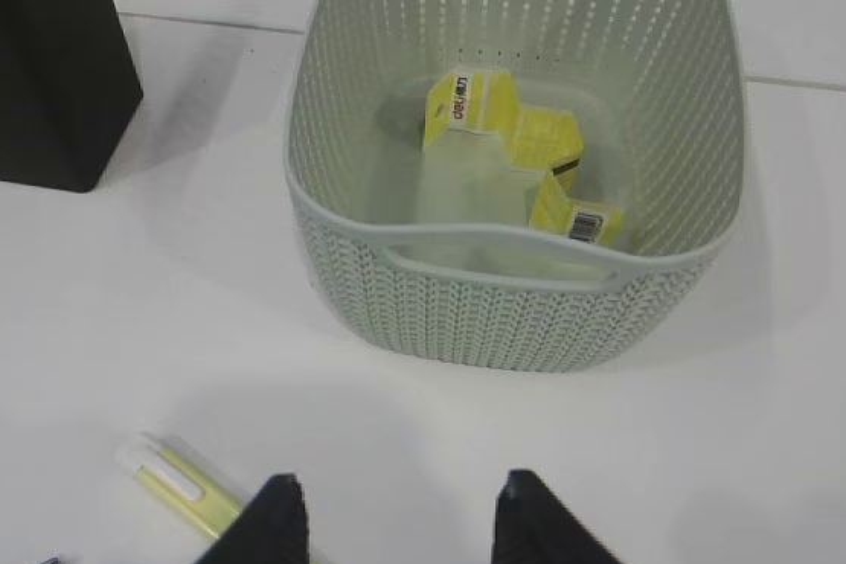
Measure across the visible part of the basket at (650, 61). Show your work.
Actual size ≈ 14.5 cm
Opposite edges: (290, 185), (743, 185)
Size in pixels = 743 - 290 = 453 px
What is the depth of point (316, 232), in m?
0.25
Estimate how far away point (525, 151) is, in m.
0.36
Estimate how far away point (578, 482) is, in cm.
28.0
